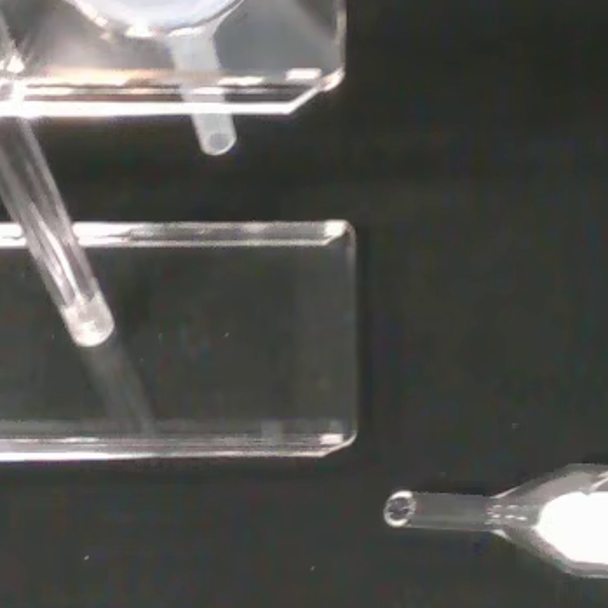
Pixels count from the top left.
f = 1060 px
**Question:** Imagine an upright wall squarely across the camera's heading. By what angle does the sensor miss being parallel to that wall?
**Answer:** 59 degrees

